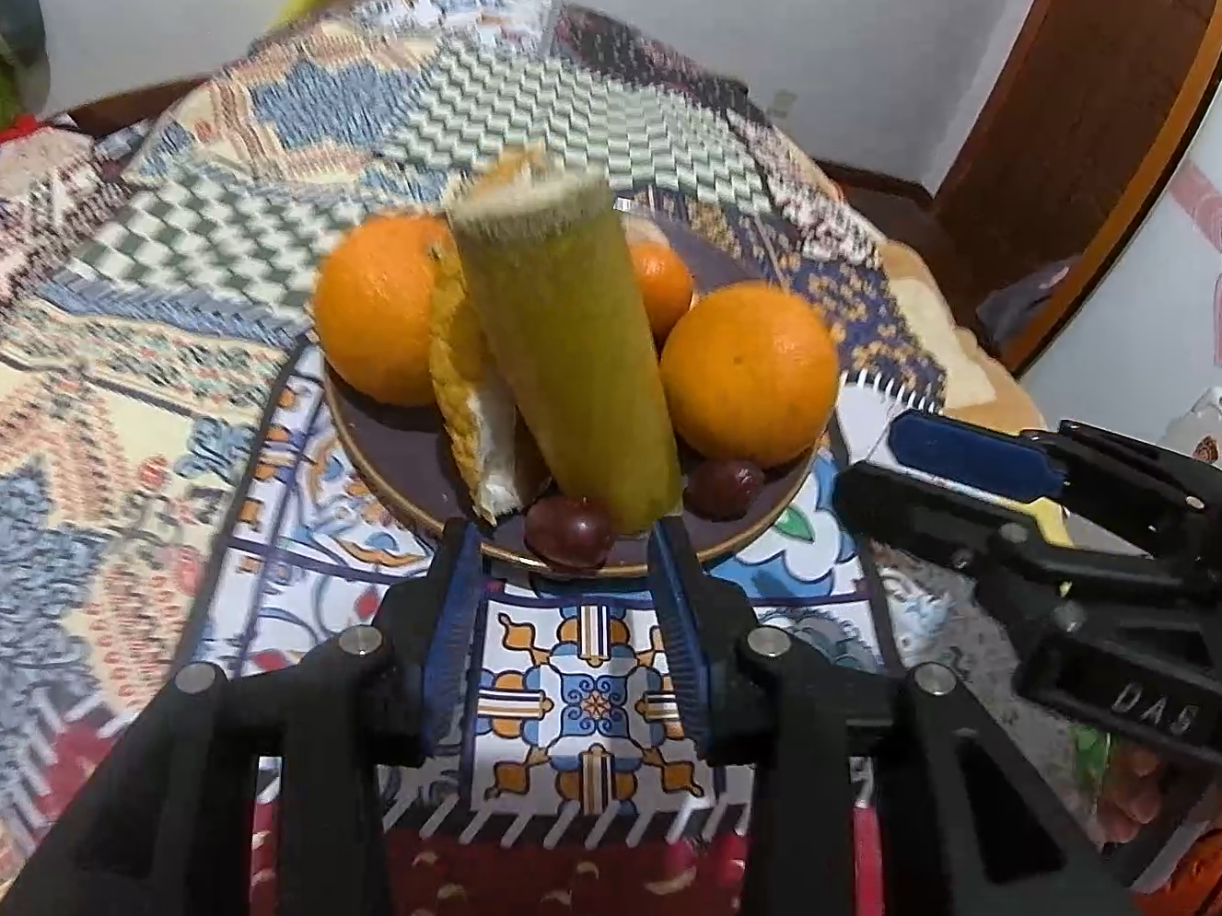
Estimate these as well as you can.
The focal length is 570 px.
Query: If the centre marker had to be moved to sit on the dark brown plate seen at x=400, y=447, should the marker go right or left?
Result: left
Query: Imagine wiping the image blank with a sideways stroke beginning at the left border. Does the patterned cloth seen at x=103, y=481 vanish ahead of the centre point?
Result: yes
